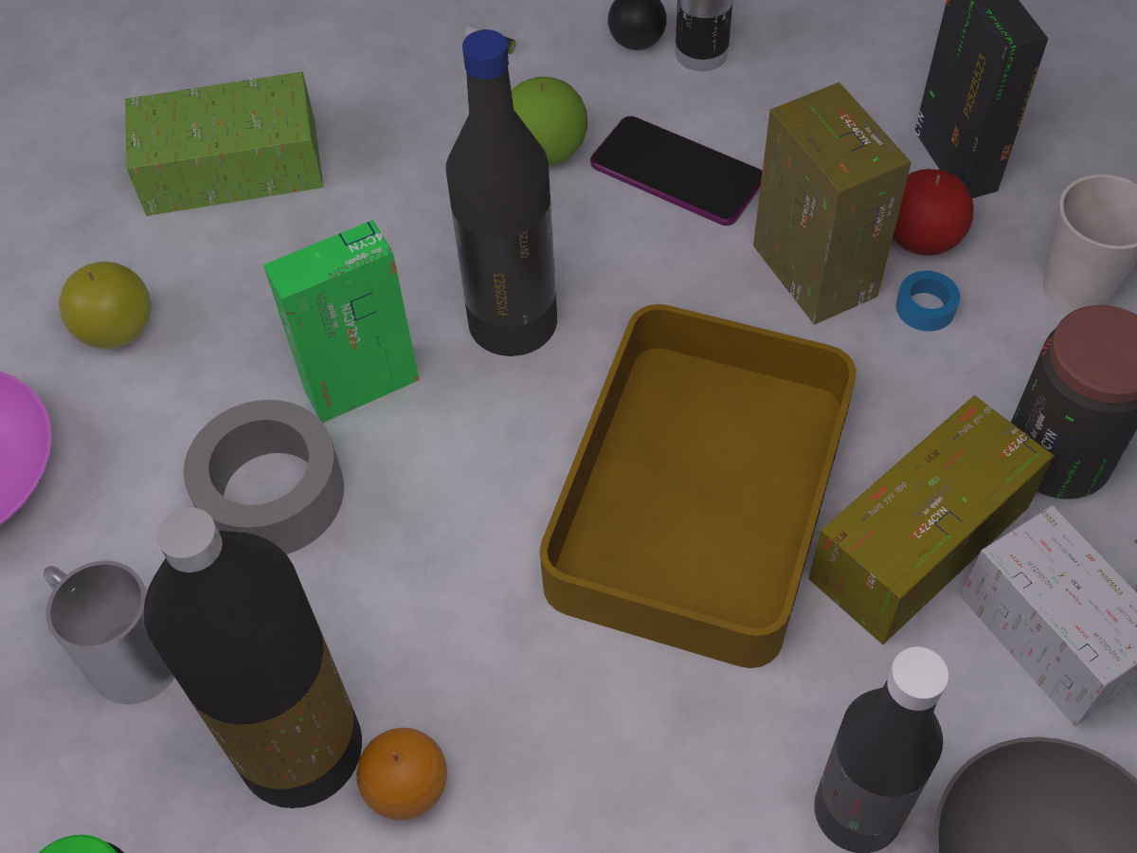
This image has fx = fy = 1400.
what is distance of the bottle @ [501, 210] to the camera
Around 101.6 cm.

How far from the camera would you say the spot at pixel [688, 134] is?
Around 130.0 cm.

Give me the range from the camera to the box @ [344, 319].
Around 104.9 cm.

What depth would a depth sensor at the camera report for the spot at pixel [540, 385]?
Around 114.8 cm.

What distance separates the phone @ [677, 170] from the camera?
Around 126.4 cm.

